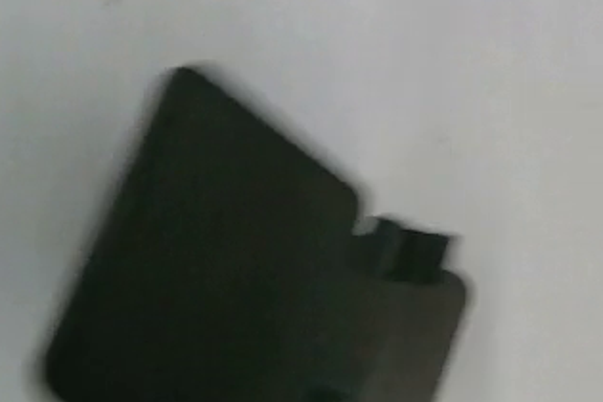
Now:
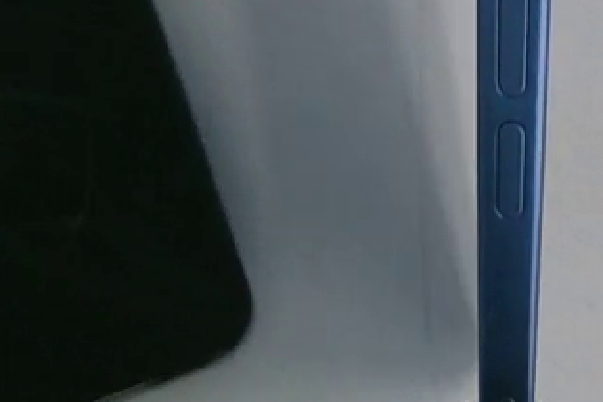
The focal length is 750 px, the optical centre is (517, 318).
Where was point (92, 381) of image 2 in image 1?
out of view
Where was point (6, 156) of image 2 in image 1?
out of view
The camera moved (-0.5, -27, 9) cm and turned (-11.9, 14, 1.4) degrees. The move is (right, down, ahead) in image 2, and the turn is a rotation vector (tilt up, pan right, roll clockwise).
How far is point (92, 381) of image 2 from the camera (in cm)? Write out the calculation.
Match in image 1: out of view, so can't triangulate
Depth ≈ 14.1 cm
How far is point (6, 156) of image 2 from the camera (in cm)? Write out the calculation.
Match in image 1: out of view, so can't triangulate
Depth ≈ 12.8 cm
